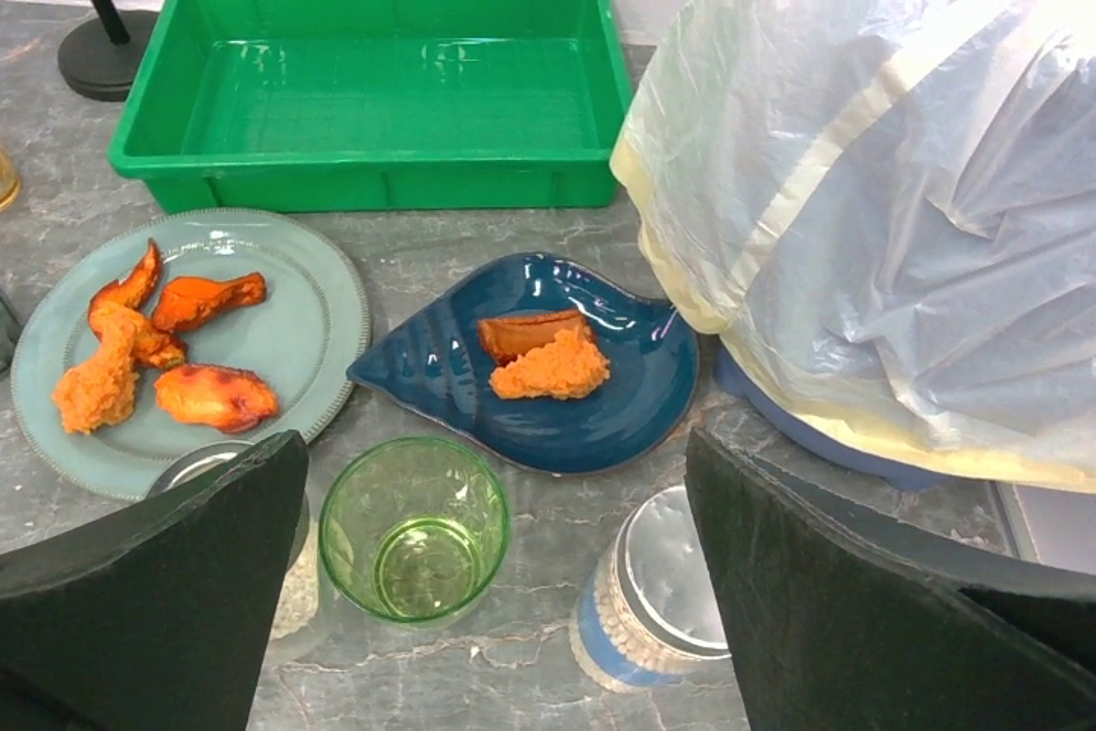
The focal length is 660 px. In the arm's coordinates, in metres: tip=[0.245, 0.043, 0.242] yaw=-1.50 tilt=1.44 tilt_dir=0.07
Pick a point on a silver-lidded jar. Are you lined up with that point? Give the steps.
Silver-lidded jar: pixel (659, 590)
Going straight down, the gripper lands at: (487, 633)
Error right in the image: about 0.056 m
Error up in the image: about -0.012 m (measured parallel to the ground, though from here the point appears above the landing spot)
Image right, in the arm's axes = (cos(yaw), sin(yaw)) = (cos(-1.50), sin(-1.50)) = (0.071, -0.997)
Image up, in the arm's axes = (-sin(yaw), cos(yaw)) = (0.997, 0.071)
Move = error right * image right + error up * image up = 0.056 * (0.071, -0.997) + (-0.012) * (0.997, 0.071) = (-0.008, -0.057) m
Goal = tip + move = (0.245, 0.043) + (-0.008, -0.057) = (0.237, -0.014) m
Length of the move = sqrt((-0.008)^2 + (-0.057)^2) = 0.058 m
Lined up (within 0.02 m)? 0.058 >= 0.02, so no
